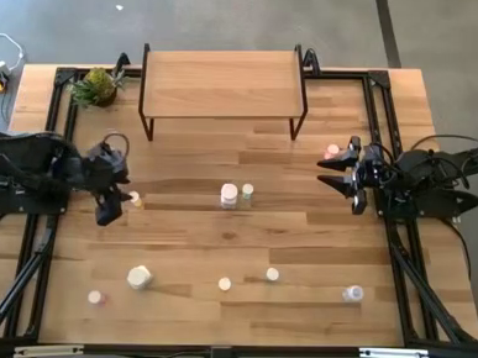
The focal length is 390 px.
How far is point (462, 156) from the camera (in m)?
0.865
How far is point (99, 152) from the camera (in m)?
0.896
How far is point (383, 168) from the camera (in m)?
0.796
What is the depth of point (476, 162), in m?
0.859
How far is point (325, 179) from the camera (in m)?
0.867
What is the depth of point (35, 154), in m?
0.723
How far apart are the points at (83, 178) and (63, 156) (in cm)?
6.4
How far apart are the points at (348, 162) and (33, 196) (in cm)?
72.7
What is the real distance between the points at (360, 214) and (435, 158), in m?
0.185
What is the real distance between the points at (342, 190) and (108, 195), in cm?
51.7
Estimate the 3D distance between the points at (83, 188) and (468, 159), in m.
0.834
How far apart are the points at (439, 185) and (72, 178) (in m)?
0.752
